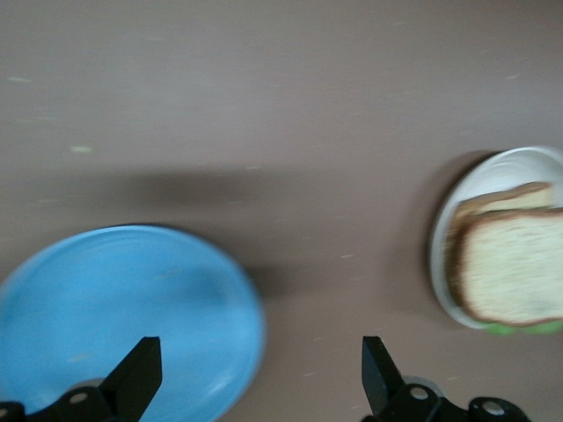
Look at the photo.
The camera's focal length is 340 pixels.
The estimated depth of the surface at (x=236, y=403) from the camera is 0.34 m.
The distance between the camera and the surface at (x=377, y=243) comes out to 0.34 m.
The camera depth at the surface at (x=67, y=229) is 0.26 m.
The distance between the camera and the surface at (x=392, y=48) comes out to 0.30 m.
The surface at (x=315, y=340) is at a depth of 0.35 m.
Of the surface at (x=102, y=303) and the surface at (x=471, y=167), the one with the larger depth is the surface at (x=471, y=167).
